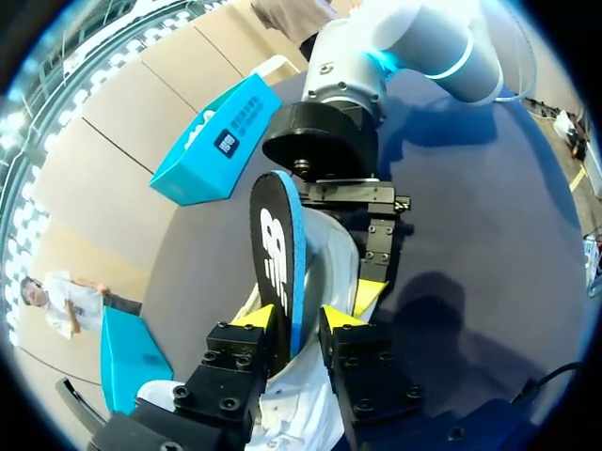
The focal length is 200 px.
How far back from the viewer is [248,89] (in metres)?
0.416

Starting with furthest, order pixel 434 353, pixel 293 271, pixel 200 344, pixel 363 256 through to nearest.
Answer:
pixel 200 344
pixel 363 256
pixel 434 353
pixel 293 271

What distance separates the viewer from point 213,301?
0.299 metres

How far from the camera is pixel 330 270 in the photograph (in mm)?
125

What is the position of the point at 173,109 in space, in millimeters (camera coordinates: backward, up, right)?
(-1351, 1151, -1197)

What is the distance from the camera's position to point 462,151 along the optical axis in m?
0.184

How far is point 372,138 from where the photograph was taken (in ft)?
0.515

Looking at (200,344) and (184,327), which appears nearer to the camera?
(200,344)

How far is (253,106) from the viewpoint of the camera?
0.438m

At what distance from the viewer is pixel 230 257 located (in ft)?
1.052

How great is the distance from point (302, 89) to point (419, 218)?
0.561 meters

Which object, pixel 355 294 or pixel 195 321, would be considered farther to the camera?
pixel 195 321

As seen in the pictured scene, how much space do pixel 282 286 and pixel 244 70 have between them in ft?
8.642

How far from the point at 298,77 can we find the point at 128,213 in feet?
5.448

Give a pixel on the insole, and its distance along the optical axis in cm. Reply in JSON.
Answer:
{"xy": [277, 255], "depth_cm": 10.2}

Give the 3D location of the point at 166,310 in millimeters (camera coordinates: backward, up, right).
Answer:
(-372, -194, -321)

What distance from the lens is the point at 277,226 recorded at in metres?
0.099

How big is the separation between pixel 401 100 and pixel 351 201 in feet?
0.990
